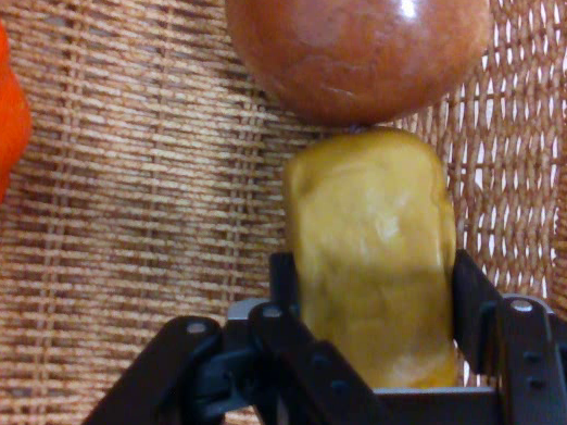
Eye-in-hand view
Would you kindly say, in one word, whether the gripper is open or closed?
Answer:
Open
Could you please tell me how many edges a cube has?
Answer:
12 edges
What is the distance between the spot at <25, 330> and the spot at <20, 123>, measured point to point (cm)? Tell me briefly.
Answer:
Best guess: 7.1 centimetres.
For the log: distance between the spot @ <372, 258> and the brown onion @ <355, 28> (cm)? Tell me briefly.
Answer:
Estimated: 6.2 centimetres.
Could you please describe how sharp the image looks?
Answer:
Slightly soft and grainy
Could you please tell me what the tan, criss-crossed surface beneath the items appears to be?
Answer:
A woven mat or basket
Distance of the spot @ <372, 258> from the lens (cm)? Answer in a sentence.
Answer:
That's 18.1 centimetres.
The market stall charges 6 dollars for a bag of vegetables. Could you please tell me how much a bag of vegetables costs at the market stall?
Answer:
6 dollars
